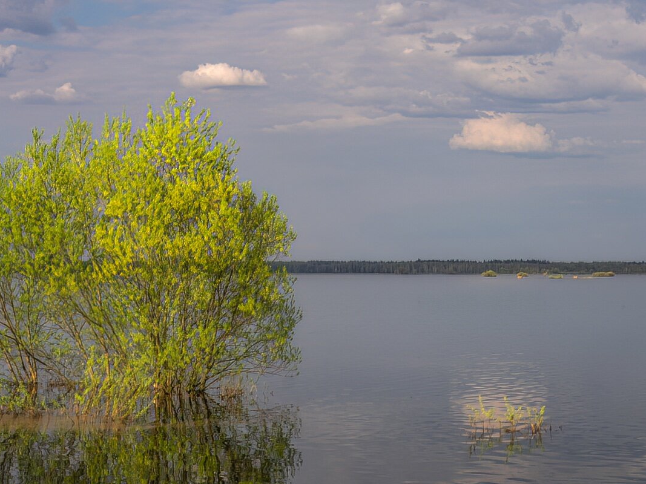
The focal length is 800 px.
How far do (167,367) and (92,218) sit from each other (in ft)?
23.4

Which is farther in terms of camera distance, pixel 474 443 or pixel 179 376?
pixel 179 376

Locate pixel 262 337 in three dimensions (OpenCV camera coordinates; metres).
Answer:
(-2.82, 4.44, 37.06)

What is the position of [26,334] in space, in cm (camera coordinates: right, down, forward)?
(-1263, 396, 3393)

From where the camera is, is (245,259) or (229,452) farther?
(245,259)

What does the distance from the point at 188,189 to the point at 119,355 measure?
7435 mm

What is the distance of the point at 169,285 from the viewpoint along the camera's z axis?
32.6 m

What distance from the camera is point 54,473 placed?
83.5 feet

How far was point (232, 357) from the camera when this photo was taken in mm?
36864

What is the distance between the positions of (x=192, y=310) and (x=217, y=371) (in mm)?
4089

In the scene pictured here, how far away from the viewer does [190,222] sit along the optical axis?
1340 inches

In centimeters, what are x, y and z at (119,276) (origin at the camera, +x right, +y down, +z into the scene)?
(-831, 142, 3251)

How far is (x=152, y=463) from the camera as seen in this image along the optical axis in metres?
26.9

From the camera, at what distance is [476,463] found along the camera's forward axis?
27123 mm

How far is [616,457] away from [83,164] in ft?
77.6

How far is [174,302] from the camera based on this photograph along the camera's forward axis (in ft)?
108

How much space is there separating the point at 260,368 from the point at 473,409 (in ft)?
34.7

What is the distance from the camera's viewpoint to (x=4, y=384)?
37522mm

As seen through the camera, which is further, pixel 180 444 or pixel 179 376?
pixel 179 376

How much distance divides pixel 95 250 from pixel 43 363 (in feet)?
19.0

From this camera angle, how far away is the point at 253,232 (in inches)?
1440
